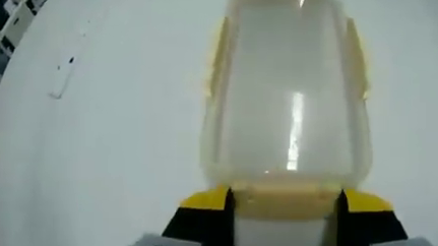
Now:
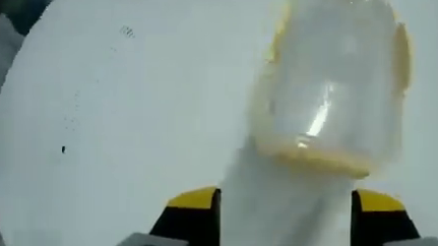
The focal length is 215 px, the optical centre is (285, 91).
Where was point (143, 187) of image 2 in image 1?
[168, 20]
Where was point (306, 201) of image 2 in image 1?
out of view
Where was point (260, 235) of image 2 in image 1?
[287, 4]
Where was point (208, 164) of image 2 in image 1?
out of view
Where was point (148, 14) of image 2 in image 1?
out of view
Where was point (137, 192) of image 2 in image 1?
[161, 27]
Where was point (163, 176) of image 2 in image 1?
[187, 4]
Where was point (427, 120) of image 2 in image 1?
out of view
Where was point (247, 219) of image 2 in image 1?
out of view
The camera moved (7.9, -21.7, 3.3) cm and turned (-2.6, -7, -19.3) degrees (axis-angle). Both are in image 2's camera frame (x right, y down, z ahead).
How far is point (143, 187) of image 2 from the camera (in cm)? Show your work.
In image 1: (168, 20)
Lens distortion: too large to triangulate
Depth ≈ 17.0 cm
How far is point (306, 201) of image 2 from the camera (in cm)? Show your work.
In image 1: out of view, so can't triangulate
Depth ≈ 17.8 cm
